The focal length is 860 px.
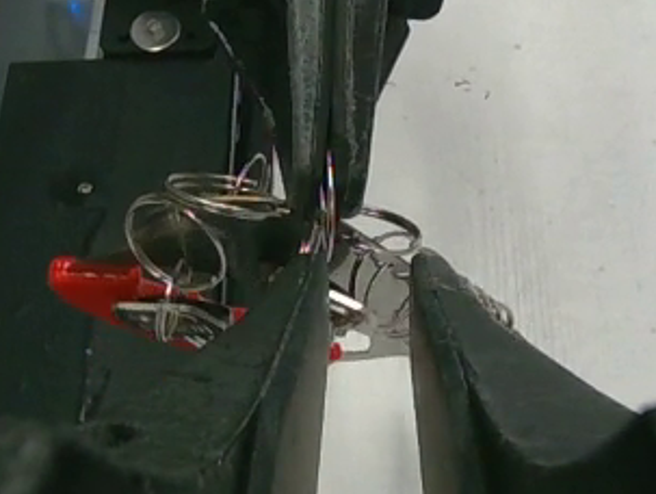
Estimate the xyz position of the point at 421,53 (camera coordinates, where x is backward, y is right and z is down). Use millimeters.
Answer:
(-497, 55, -115)

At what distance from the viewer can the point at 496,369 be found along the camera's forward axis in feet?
0.30

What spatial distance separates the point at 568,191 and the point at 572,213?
1.3 centimetres

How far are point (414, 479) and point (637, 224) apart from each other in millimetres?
177

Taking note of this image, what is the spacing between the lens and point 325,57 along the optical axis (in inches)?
5.98

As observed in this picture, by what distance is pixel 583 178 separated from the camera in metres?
0.46

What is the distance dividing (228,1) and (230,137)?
0.29 metres

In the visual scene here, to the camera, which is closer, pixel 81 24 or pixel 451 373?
pixel 451 373

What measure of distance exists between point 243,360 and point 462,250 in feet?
1.18

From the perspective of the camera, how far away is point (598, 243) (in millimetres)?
444

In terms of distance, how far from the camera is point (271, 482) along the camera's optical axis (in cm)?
7.6

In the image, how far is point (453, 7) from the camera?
0.51 metres

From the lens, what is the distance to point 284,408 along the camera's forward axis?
0.09 metres

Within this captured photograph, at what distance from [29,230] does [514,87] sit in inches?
11.05

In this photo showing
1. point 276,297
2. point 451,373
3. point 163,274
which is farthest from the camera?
point 163,274

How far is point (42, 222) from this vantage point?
469 millimetres

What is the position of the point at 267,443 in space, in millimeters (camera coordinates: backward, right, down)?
(-76, -5, 17)

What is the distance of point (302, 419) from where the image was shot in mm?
103

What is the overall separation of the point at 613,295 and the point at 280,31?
30.3 centimetres

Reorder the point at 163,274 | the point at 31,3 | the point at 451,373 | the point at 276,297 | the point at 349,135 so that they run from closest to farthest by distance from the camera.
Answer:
the point at 451,373
the point at 276,297
the point at 349,135
the point at 163,274
the point at 31,3

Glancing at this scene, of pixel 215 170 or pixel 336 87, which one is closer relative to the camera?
pixel 336 87

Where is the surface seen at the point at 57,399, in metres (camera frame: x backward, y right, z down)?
(-0.433, -0.132, 0.074)

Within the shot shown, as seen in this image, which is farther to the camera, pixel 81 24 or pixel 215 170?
pixel 81 24
